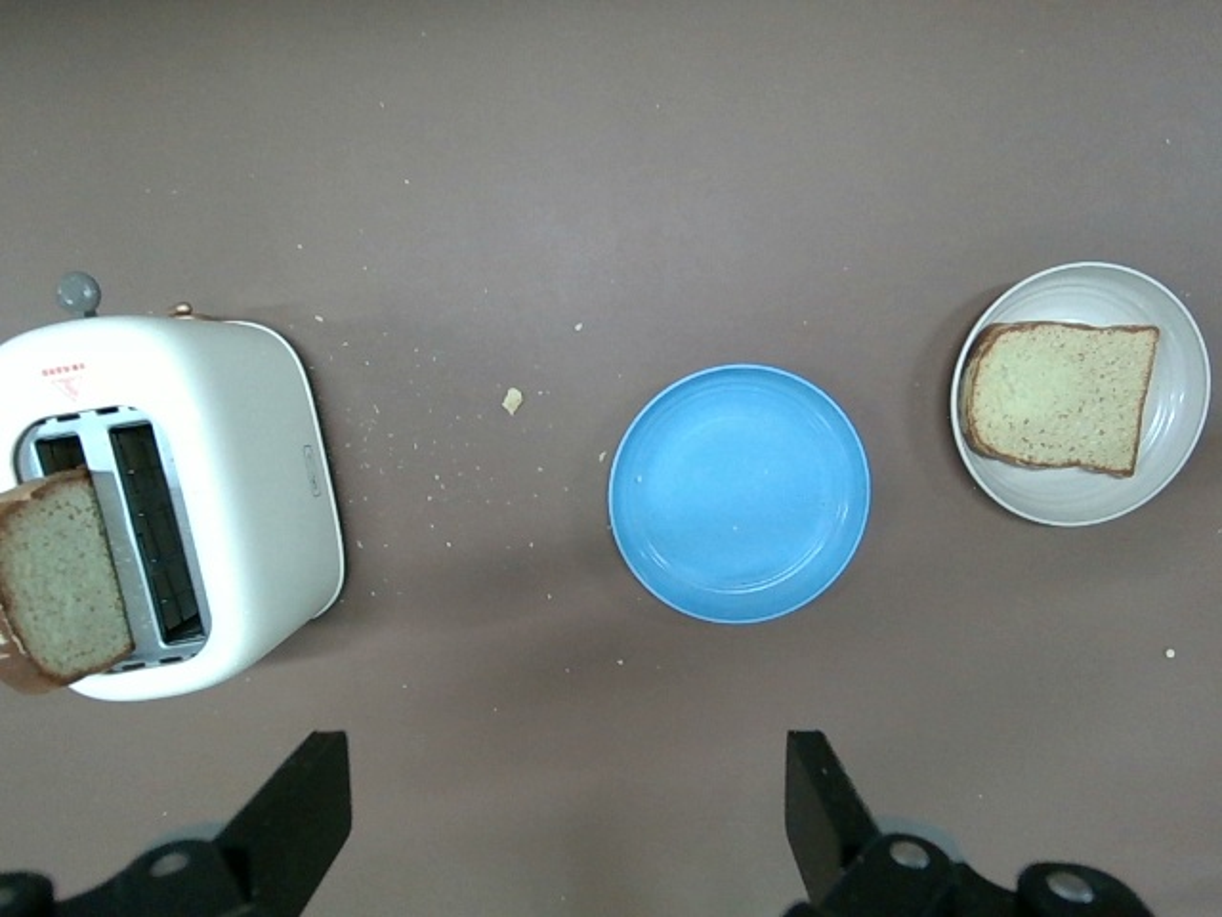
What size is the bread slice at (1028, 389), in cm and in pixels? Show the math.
Physical span ≈ 14.0 cm
Opposite edges: (964, 382), (1144, 402)
Span in pixels = √((1144 - 964)² + (402 - 382)²) = 181 px
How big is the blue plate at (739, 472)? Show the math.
Physical span ≈ 19.9 cm
Opposite edges: (610, 493), (869, 493)
Span in pixels = 869 - 610 = 259 px
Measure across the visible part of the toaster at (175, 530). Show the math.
Physical span ≈ 21.5 cm
Opposite edges: (128, 315), (210, 685)
Span in pixels = √((210 - 128)² + (685 - 315)²) = 379 px
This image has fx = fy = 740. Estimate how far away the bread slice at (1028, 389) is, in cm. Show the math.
Depth = focal length · physical span / span in pixels = 740 · 14.0 / 181 = 57.2 cm
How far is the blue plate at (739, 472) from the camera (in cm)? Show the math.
Depth = focal length · physical span / span in pixels = 740 · 19.9 / 259 = 56.9 cm
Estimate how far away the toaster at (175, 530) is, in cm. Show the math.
Depth = focal length · physical span / span in pixels = 740 · 21.5 / 379 = 42.0 cm
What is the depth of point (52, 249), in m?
0.549
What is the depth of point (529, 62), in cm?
53.8
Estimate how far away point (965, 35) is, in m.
0.542
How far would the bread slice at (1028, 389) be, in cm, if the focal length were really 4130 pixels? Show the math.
Depth = focal length · physical span / span in pixels = 4130 · 14.0 / 181 = 319.4 cm
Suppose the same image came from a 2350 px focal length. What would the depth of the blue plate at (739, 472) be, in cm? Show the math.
Depth = focal length · physical span / span in pixels = 2350 · 19.9 / 259 = 180.6 cm
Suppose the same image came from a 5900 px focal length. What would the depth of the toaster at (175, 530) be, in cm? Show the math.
Depth = focal length · physical span / span in pixels = 5900 · 21.5 / 379 = 334.7 cm
